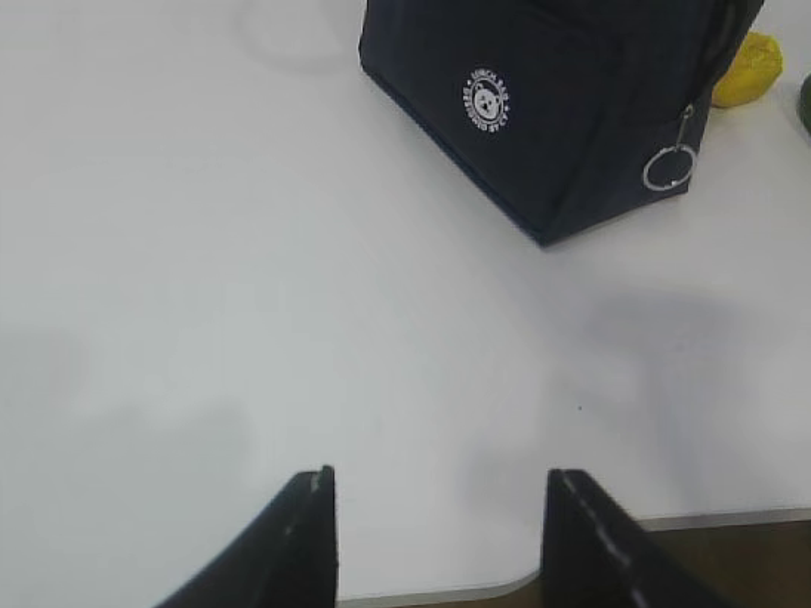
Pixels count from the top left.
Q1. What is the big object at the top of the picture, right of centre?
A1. A dark navy lunch bag

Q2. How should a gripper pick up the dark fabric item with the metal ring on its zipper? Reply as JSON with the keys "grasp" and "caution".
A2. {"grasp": "Close the jaws gently on a fold or edge of the fabric and lift slowly", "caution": "The cloth may sag or shift, and the zipper ring could snag on a finger"}

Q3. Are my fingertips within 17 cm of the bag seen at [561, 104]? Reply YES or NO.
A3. NO

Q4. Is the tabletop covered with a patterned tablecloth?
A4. No, it's plain white.

